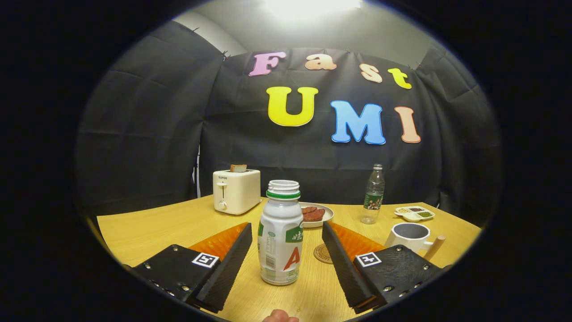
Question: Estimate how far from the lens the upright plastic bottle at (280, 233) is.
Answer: 130 mm

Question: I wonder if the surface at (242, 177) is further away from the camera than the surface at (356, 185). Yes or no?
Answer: no

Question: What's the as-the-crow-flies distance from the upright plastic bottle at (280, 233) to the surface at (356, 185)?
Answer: 771 mm

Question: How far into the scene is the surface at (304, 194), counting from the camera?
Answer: 816 mm

